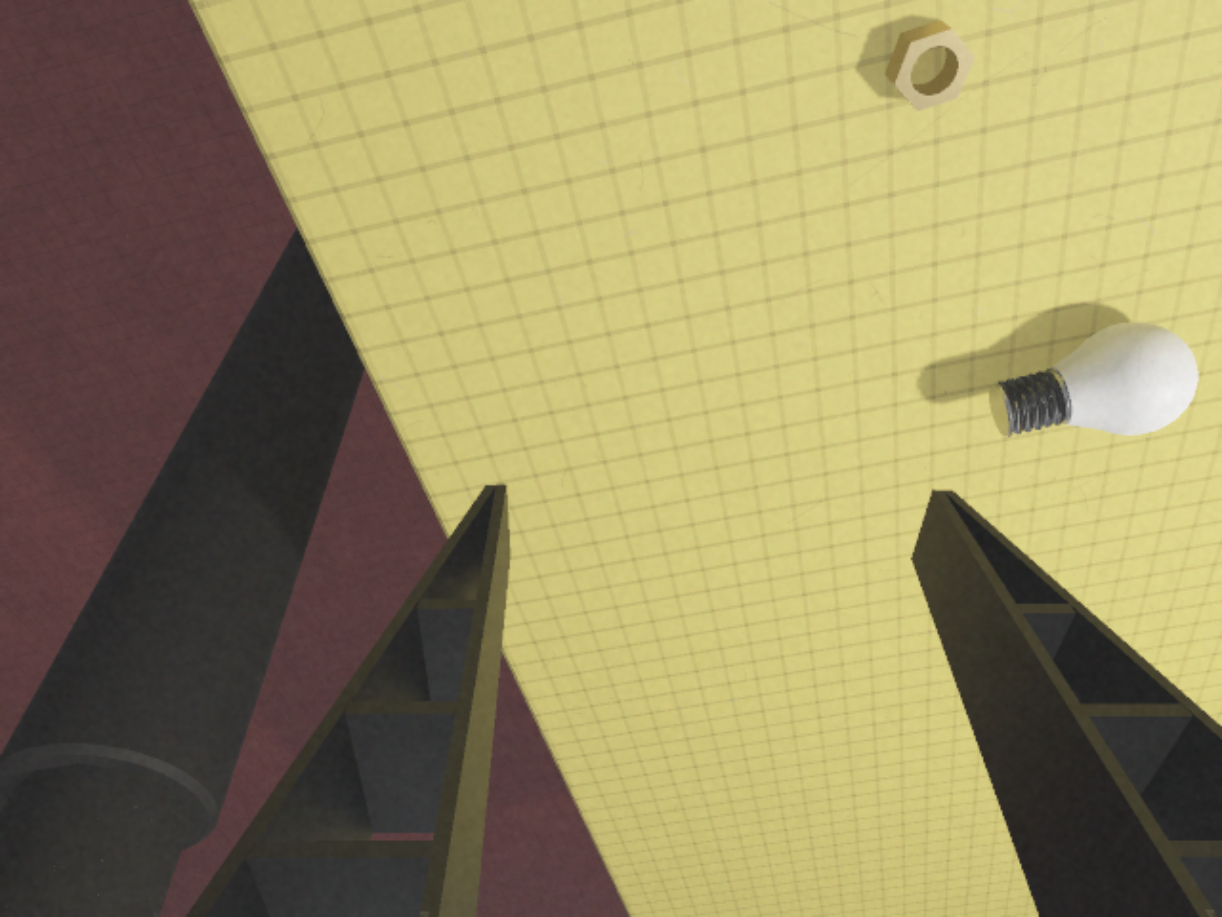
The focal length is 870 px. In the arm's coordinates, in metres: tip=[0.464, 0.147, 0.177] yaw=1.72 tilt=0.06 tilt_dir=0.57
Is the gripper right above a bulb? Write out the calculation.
Bulb: pixel (1104, 384)
Going straight down, the gripper lands at: (656, 209)
Error right in the picture ≈ 0.124 m
Error up in the picture ≈ -0.039 m
Picture right, in the arm's axes = (cos(yaw), sin(yaw)) = (cos(1.72), sin(1.72)) = (-0.149, 0.989)
Picture up, in the arm's axes = (-sin(yaw), cos(yaw)) = (-0.989, -0.149)
Move = error right × picture right + error up × picture up = 0.124 × (-0.149, 0.989) + (-0.039) × (-0.989, -0.149) = (0.020, 0.128) m
Target = tip + move = (0.464, 0.147) + (0.020, 0.128) = (0.484, 0.275) m
Length of the move = √(0.020² + 0.128²) = 0.130 m
Lined up (within 0.02 m)? 0.130 ≥ 0.02, so no
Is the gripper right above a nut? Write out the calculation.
Nut: pixel (946, 77)
Going straight down, the gripper lands at: (656, 209)
Error right in the picture ≈ 0.066 m
Error up in the picture ≈ 0.036 m
Picture right, in the arm's axes = (cos(yaw), sin(yaw)) = (cos(1.72), sin(1.72)) = (-0.149, 0.989)
Picture up, in the arm's axes = (-sin(yaw), cos(yaw)) = (-0.989, -0.149)
Move = error right × picture right + error up × picture up = 0.066 × (-0.149, 0.989) + 0.036 × (-0.989, -0.149) = (-0.045, 0.060) m
Target = tip + move = (0.464, 0.147) + (-0.045, 0.060) = (0.419, 0.207) m
Length of the move = √((-0.045)² + 0.060²) = 0.075 m
Lined up (within 0.02 m)? 0.075 ≥ 0.02, so no
